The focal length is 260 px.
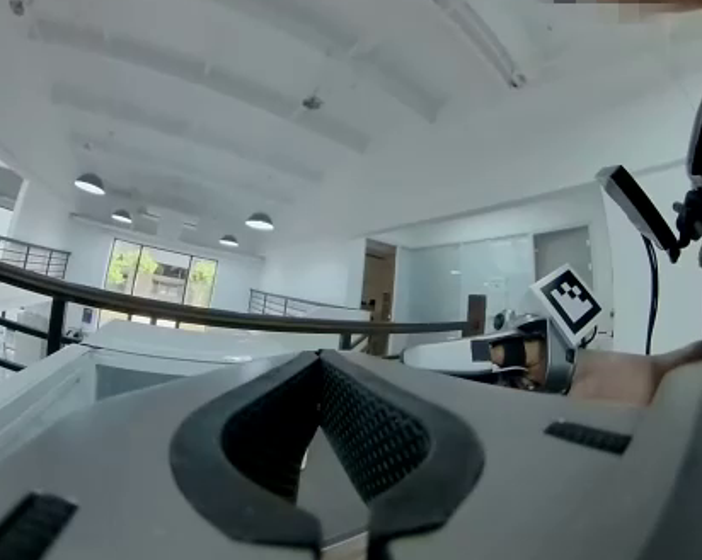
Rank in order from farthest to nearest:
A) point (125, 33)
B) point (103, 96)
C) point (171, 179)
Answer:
point (171, 179) → point (103, 96) → point (125, 33)

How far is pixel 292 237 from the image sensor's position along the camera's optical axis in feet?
18.156

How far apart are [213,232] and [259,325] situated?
582.7 centimetres

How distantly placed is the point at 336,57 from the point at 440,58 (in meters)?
1.136

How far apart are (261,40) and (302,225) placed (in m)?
3.662

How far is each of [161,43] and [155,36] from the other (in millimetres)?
113

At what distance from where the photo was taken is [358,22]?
5.705ft

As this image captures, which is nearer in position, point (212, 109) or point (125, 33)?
point (125, 33)

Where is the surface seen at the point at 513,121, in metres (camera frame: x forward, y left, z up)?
(2.236, -1.815, 1.592)

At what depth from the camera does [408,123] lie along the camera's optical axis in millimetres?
3360

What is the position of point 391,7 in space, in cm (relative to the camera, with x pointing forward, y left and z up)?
(155.2, -46.4, 243.0)

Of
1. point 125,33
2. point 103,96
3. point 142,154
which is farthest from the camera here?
point 142,154

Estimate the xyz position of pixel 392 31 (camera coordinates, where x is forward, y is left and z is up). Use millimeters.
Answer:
(1787, -494, 2361)

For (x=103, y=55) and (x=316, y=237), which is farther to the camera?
(x=316, y=237)

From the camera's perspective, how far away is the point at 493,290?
14.056 feet

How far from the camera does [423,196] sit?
3.135 meters

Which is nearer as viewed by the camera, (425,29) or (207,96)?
(425,29)

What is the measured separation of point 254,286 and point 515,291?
228.43 inches

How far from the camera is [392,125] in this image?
3461 mm

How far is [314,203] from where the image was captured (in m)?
5.060

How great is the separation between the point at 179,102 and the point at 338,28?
2.748 metres

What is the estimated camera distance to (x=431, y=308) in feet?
16.924

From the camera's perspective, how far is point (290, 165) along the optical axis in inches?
180.90
